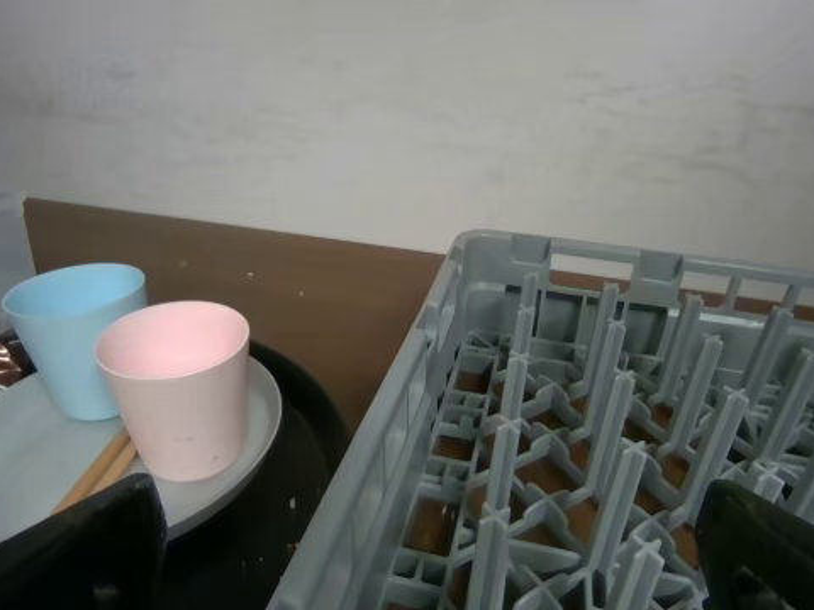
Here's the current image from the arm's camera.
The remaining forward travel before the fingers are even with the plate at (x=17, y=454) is 19cm.
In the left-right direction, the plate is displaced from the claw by 25cm left.
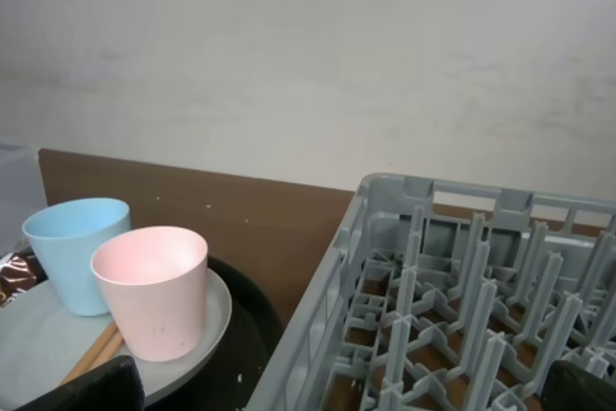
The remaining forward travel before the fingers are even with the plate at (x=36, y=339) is 19cm.
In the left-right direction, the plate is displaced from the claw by 24cm left.
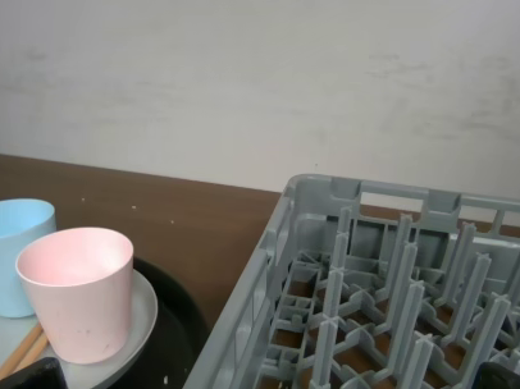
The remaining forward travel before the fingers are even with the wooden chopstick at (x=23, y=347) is 17cm.
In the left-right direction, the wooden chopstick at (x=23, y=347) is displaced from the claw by 18cm left.
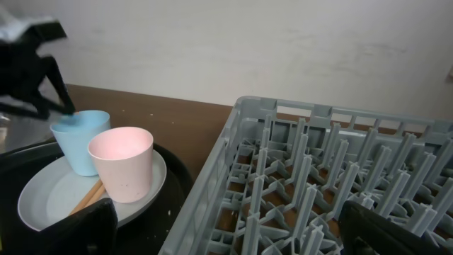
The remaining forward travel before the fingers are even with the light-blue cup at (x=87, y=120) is 26cm.
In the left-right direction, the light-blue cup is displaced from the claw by 22cm left.
